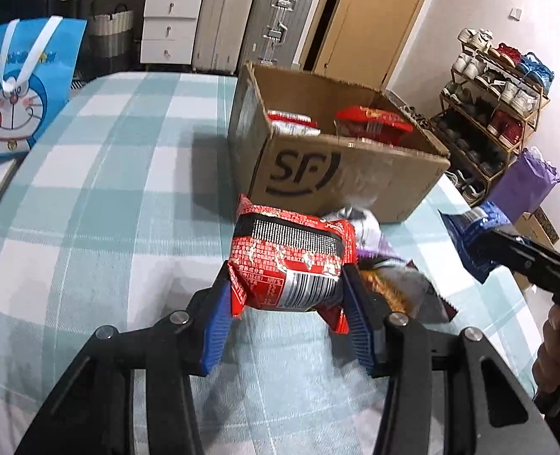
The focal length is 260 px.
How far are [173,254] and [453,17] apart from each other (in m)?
2.647

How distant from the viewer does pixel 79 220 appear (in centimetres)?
20.2

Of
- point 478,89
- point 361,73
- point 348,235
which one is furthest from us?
point 361,73

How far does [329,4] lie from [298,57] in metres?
0.569

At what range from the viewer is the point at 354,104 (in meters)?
0.334

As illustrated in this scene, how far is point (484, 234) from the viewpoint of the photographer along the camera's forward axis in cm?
14.3

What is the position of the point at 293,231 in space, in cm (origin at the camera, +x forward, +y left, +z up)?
(11.9, -0.6, -0.2)

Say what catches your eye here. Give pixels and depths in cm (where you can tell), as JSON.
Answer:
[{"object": "purple bag", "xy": [527, 181]}, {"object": "red snack packet", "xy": [293, 262], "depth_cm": 11.1}, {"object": "open cardboard box", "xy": [340, 172], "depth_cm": 22.0}, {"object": "shoe rack", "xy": [497, 104]}, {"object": "blue packet", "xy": [470, 239], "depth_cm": 15.5}, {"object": "blue cartoon bag", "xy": [21, 87]}]

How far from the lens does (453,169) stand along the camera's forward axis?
1473mm

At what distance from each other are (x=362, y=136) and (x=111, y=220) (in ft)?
0.968

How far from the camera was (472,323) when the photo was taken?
24.5cm

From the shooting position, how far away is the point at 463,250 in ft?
0.527

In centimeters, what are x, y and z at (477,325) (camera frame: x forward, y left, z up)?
(24.4, -24.4, -13.3)

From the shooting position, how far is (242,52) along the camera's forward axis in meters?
1.394

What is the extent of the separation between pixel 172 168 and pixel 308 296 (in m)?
0.240

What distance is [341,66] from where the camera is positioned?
188.9cm

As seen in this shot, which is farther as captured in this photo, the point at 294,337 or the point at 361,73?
the point at 361,73

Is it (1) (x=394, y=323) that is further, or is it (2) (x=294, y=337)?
(2) (x=294, y=337)
